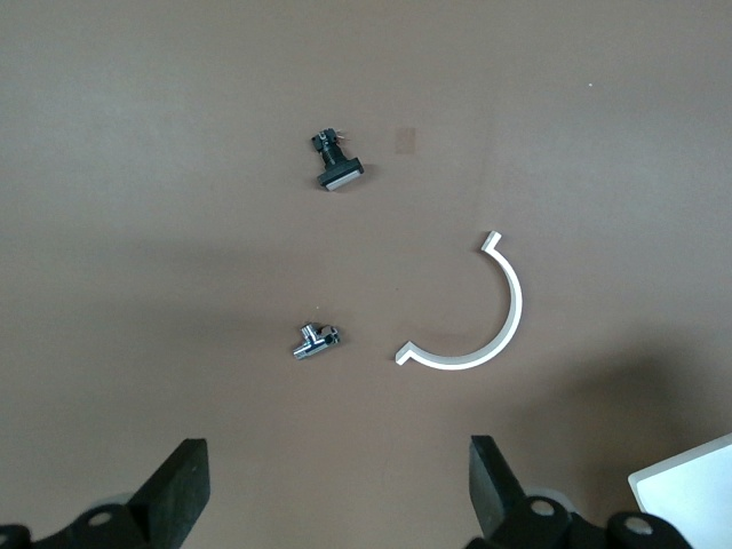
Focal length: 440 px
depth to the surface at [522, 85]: 49.6 centimetres.
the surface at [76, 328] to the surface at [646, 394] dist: 73.1 centimetres.
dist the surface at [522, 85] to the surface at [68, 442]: 73.6 centimetres.
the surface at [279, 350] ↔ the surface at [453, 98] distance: 36.7 centimetres.
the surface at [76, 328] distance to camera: 56.9 centimetres.
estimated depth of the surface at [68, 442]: 59.6 centimetres.
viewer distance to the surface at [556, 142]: 50.5 centimetres.
